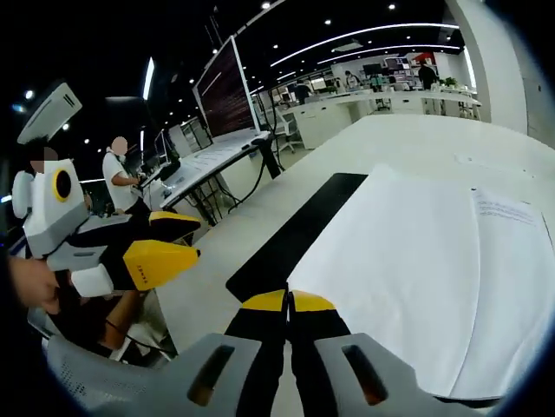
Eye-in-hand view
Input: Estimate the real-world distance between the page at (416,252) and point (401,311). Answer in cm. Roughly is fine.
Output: 8 centimetres
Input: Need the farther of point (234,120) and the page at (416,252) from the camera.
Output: point (234,120)
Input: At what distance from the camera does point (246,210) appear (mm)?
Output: 403 millimetres
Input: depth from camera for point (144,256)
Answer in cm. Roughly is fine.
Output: 8 centimetres
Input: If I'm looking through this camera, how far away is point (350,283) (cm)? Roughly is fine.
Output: 17 centimetres
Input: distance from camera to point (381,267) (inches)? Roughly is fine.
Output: 7 inches
